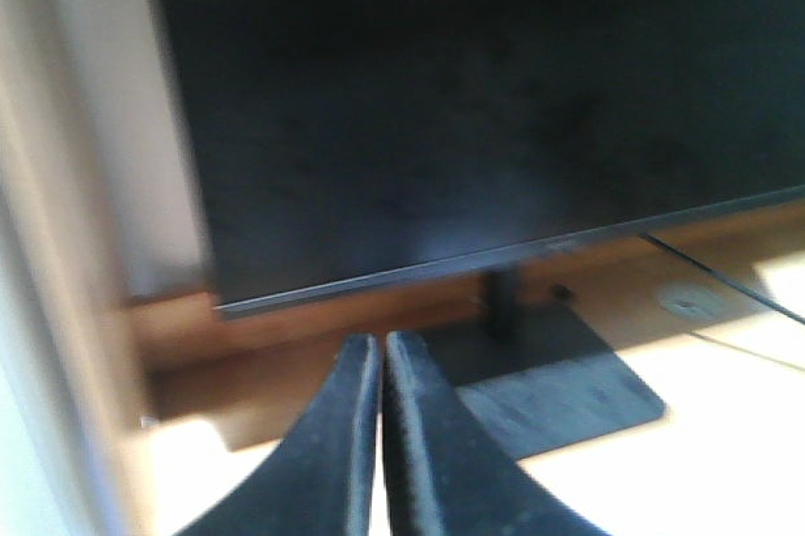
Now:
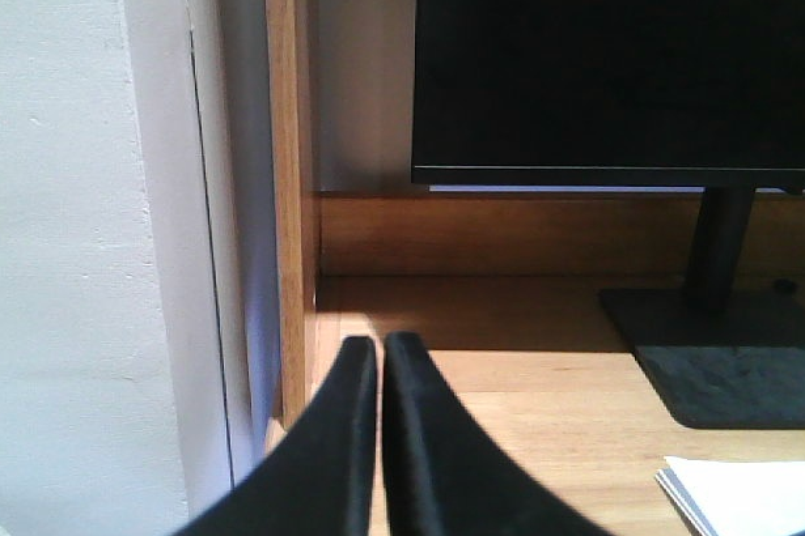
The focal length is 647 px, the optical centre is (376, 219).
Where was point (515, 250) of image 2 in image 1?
[333, 310]
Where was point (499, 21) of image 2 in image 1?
[266, 172]
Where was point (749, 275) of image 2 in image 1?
[532, 285]
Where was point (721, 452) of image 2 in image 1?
hidden
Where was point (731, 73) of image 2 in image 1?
[474, 179]
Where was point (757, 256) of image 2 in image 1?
[536, 268]
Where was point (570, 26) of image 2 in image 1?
[331, 166]
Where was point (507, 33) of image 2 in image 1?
[276, 181]
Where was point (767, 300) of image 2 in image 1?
[547, 312]
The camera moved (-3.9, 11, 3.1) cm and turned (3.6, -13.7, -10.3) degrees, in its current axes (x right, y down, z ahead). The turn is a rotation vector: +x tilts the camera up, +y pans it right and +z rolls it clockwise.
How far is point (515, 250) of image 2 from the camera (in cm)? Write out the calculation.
In image 1: (333, 310)
Lens distortion: small
Without the rotation = (333, 310) rotated by (-3.6, 13.7, 10.3) degrees = (469, 358)
Disparity in y = 358 - 250 = 108 px
Pixels from centre = 358 - 219 = 139 px
Depth = (focal length · move down - pixels from centre · move ahead) / disparity = (647 · 11 - 139 · 3.1) / 108 = (7117 - 430.9) / 108 = 6686.1 / 108 = 61.9 cm
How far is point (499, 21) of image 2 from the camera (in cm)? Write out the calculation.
In image 1: (266, 172)
Lens distortion: small
Without the rotation = (266, 172) rotated by (-3.6, 13.7, 10.3) degrees = (428, 208)
Disparity in y = 208 - 21 = 187 px
Pixels from centre = 208 - 219 = -11 px
Depth = (focal length · move down - pixels from centre · move ahead) / disparity = (647 · 11 - (-11) · 3.1) / 187 = (7117 - (-34.1)) / 187 = 7151.1 / 187 = 38.2 cm
